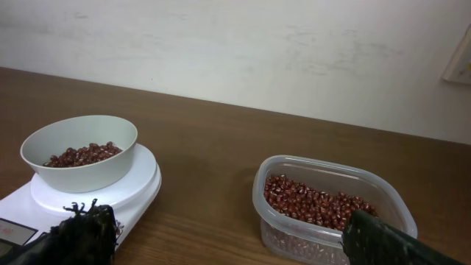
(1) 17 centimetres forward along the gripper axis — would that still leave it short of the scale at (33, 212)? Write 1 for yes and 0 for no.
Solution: 0
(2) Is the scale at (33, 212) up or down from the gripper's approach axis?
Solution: down
